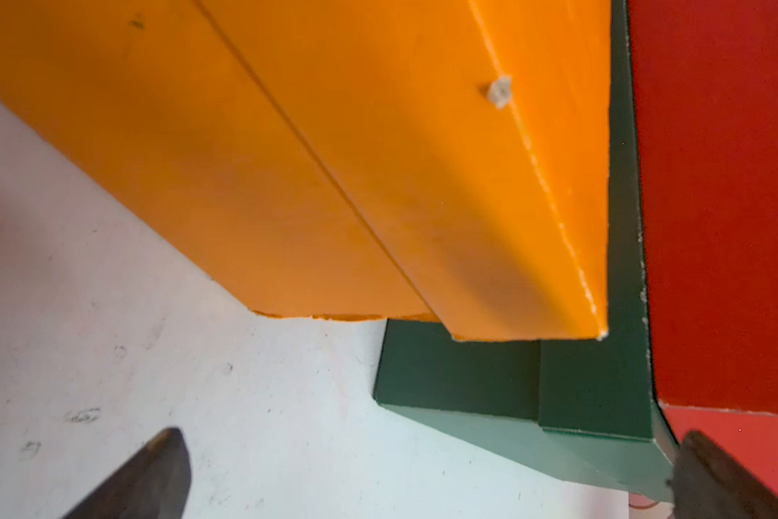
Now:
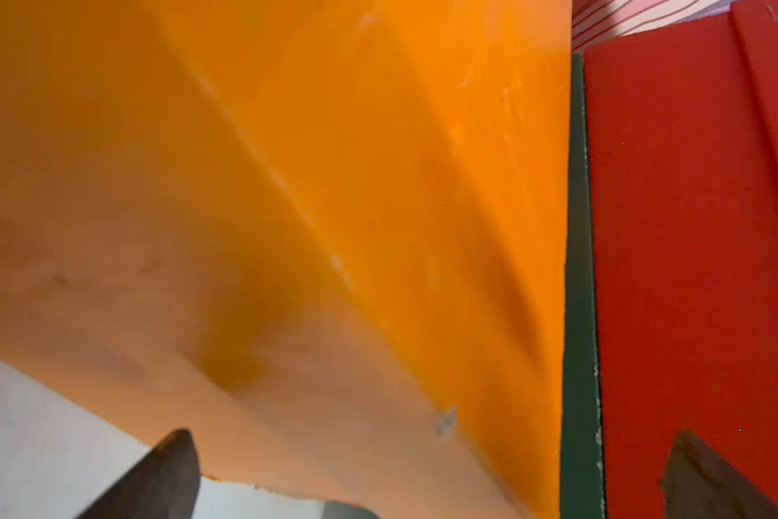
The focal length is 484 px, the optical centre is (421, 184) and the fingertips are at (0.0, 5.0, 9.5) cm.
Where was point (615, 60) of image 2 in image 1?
out of view
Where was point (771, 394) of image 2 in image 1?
out of view
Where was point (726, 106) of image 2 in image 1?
out of view
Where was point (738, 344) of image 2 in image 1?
out of view
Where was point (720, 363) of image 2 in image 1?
[770, 219]
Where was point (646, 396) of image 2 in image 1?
[691, 258]
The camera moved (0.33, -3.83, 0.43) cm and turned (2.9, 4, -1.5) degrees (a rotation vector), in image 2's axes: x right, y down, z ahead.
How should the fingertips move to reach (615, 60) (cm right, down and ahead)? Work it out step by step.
Match in image 1: out of view, so can't triangulate
Depth ~ 28.4 cm
Right of the camera ~ 11.3 cm
Down from the camera ~ -6.8 cm
Offset = (right, down, depth) - fingertips = (11.3, -6.8, 28.4) - (0.0, 5.0, 9.5) = (11.3, -11.8, 18.9) cm
If I closed now, would that point be between the fingertips? no
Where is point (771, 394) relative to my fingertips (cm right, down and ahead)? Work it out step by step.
Match in image 1: out of view, so can't triangulate
Depth ~ 16.8 cm
Right of the camera ~ 12.2 cm
Down from the camera ~ 6.8 cm
Offset = (right, down, depth) - fingertips = (12.2, 6.8, 16.8) - (0.0, 5.0, 9.5) = (12.2, 1.8, 7.3) cm
If I closed now, would that point be between the fingertips? no
